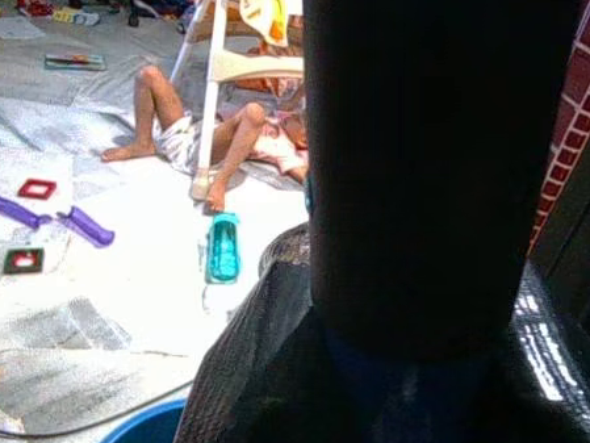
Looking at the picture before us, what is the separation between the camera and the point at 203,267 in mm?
1254

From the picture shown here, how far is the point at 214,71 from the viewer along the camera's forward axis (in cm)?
145.2

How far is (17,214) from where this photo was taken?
130.7cm

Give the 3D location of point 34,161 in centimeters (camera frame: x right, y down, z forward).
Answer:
(-70.3, -16.5, 151.0)

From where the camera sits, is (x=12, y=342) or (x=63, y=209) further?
(x=63, y=209)

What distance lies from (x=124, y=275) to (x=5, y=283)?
224mm

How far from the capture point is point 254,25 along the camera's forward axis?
1.406m

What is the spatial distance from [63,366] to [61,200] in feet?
1.727

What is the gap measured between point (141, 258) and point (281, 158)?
0.589 metres

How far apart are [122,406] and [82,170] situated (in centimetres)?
78.1

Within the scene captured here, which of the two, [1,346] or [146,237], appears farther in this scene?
[146,237]

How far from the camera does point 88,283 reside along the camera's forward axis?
116.7 cm

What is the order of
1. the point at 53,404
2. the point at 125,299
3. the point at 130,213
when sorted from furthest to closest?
1. the point at 130,213
2. the point at 125,299
3. the point at 53,404

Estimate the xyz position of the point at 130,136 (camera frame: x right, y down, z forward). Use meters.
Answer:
(-0.504, -0.264, 1.695)

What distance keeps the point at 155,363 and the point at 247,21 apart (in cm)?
88.2

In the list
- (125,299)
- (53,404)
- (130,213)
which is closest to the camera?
(53,404)

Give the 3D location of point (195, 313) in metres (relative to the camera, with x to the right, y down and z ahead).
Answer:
(-0.206, 0.192, 1.138)

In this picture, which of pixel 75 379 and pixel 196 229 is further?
pixel 196 229

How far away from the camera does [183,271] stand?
1.237 m

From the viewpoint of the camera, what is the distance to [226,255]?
1246mm

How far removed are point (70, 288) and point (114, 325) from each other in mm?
142

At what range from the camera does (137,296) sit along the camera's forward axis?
45.46 inches

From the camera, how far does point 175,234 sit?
52.65 inches
